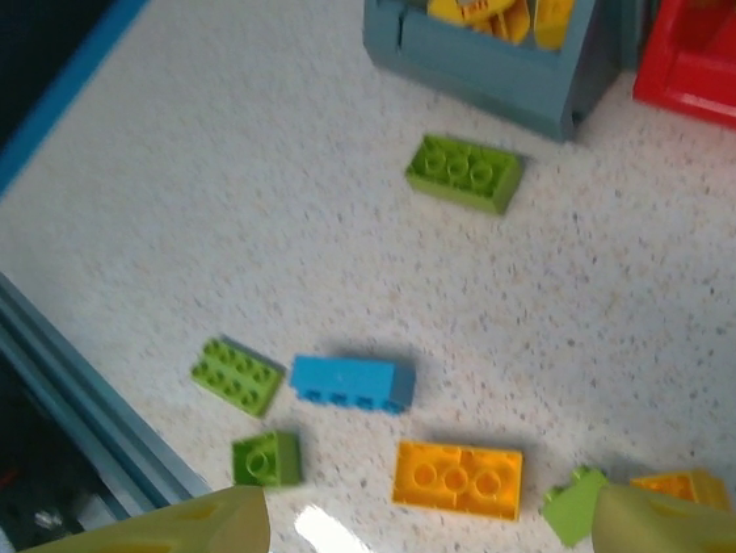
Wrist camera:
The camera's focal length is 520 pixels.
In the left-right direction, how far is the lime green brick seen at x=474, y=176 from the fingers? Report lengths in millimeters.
28 mm right.
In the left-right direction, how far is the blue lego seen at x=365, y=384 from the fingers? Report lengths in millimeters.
32 mm left.
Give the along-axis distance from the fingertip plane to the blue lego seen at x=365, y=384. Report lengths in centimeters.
16 cm.
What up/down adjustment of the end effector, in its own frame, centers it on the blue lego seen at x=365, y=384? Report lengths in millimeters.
77 mm down.
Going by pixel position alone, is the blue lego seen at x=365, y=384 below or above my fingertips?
Above.
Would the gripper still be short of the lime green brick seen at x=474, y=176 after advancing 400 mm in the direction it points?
No.
